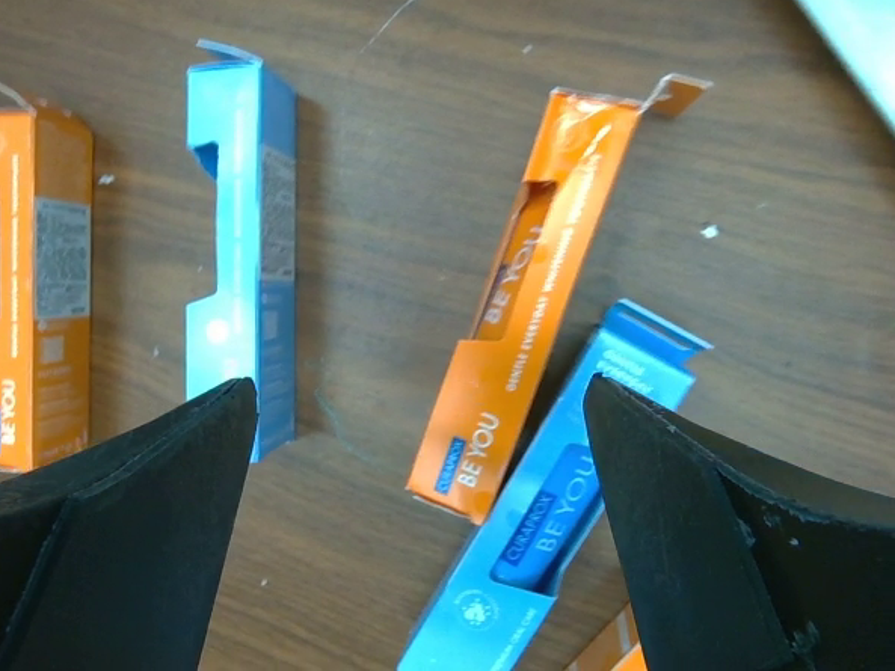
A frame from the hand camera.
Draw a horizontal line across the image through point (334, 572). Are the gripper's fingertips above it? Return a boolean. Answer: True
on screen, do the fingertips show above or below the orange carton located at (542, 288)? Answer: Below
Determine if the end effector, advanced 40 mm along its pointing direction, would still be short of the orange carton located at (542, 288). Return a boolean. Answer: True
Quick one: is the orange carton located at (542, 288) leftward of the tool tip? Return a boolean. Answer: False
